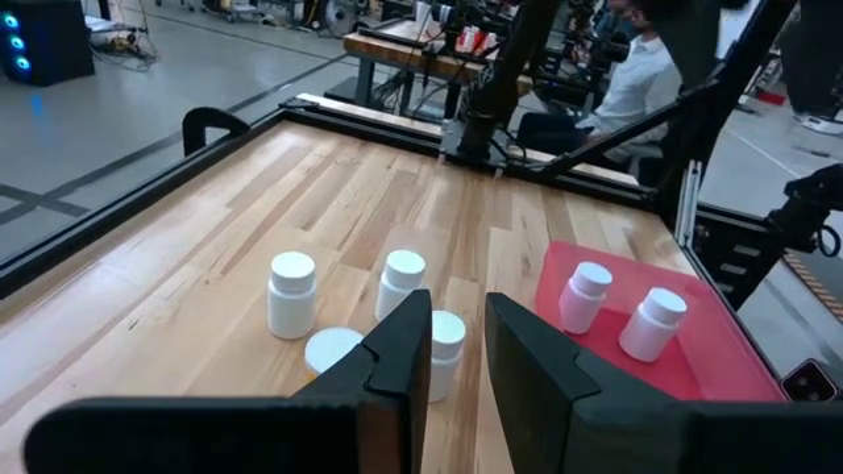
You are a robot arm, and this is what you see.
* **forward reach from fingertips to the carried bottle at (584, 294):** 29.3 cm
* **the white bottle at (651, 328) depth along approach from the fingertips:** 27.0 cm
* **TCP vertical move in camera frame for the white bottle at (651, 328):** Down
* **the white bottle at (651, 328) left-right relation to gripper:** Right
* **the carried bottle at (584, 294) horizontal side vs hand:** Right
